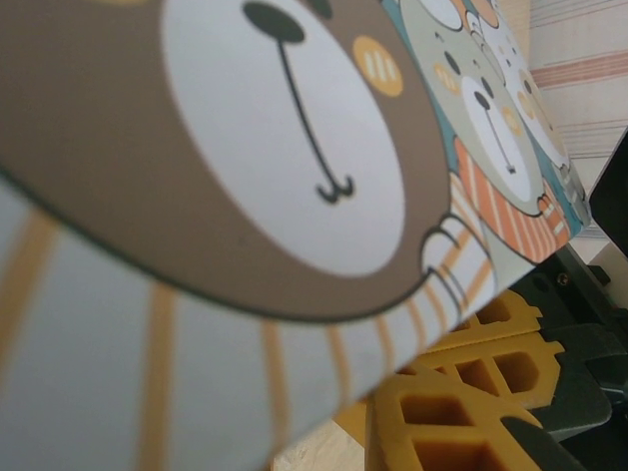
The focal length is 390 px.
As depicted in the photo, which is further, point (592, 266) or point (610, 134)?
point (610, 134)

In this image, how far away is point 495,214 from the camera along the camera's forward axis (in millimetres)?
78

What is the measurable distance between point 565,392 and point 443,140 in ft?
0.249

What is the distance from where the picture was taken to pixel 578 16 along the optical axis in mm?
525

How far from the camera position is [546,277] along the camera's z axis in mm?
130

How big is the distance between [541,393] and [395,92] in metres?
0.085

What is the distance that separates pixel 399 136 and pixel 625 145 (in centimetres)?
7.4

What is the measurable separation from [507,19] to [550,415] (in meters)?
0.465

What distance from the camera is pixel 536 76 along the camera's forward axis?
56.8 centimetres

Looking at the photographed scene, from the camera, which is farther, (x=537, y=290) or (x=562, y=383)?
(x=537, y=290)

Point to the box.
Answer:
(246,195)

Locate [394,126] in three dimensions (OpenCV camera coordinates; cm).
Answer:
(1.4, -1.8, 6.5)

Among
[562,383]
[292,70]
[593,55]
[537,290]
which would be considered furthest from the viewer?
[593,55]

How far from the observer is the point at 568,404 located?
98mm

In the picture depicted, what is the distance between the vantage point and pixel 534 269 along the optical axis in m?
0.133

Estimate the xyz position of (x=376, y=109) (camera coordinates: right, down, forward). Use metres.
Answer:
(0.010, -0.021, 0.064)

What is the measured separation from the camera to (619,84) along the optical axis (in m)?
0.513

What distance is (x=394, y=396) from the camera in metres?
0.071
